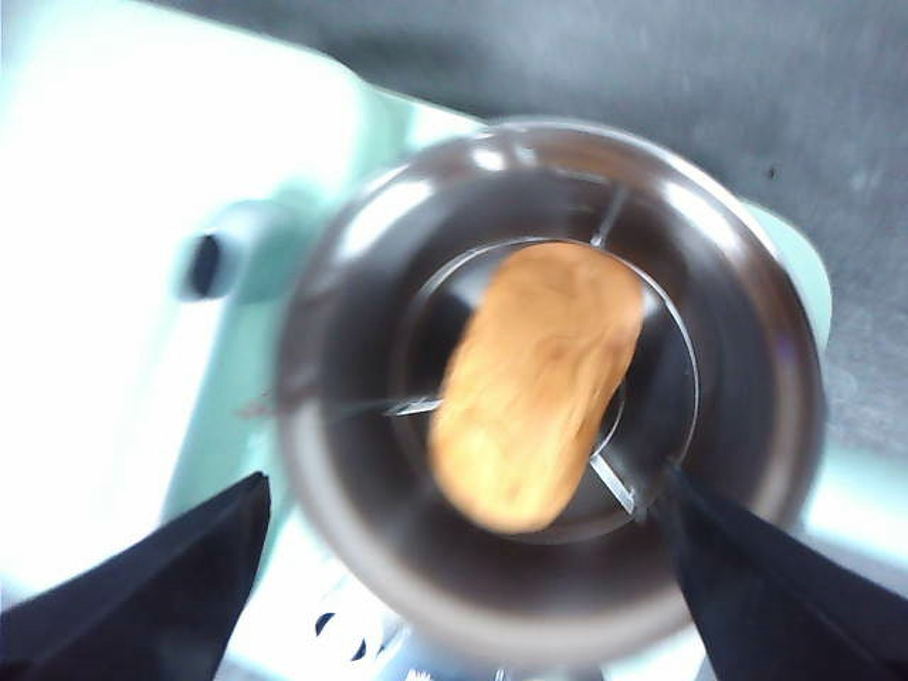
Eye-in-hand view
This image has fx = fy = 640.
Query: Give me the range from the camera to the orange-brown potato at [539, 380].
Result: 19.2 cm.
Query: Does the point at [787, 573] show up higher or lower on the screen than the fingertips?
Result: Lower.
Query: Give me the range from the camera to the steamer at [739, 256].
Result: 15.9 cm.
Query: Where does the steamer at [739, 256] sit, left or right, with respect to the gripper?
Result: Right.
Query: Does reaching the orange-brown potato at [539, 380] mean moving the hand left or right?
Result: Right.
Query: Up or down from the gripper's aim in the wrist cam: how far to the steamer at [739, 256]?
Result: 3.4 cm up.
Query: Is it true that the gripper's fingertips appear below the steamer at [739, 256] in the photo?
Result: Yes.
